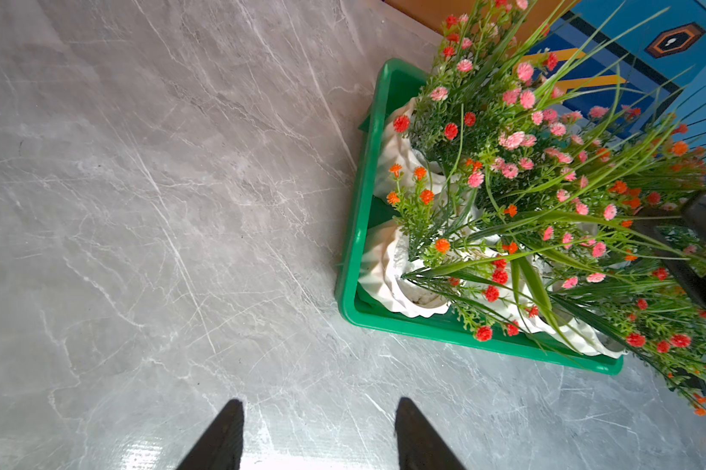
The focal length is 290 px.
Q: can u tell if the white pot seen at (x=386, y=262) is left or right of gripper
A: Right.
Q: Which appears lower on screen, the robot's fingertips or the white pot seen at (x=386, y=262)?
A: The robot's fingertips.
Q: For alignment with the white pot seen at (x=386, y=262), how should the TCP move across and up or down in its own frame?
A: 5.4 cm to the right; 3.0 cm down.
